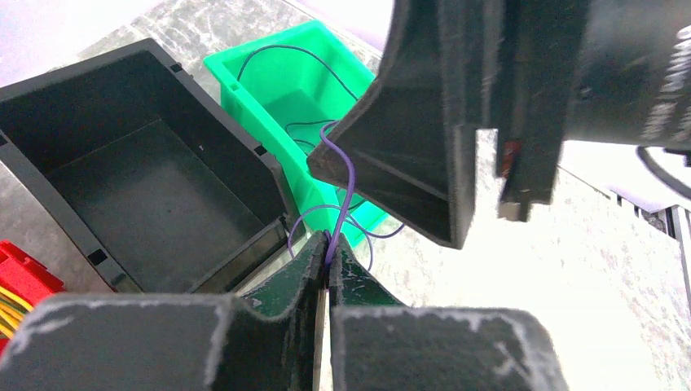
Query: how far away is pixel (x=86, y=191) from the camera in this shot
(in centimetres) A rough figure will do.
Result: ~26 cm
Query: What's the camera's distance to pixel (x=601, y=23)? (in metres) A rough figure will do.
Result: ~0.08 m
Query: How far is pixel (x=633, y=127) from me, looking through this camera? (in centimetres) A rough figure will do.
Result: ~9 cm
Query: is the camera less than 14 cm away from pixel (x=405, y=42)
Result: yes
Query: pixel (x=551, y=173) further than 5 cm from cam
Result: yes
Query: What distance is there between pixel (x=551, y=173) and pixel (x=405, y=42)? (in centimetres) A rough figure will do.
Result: ~5 cm
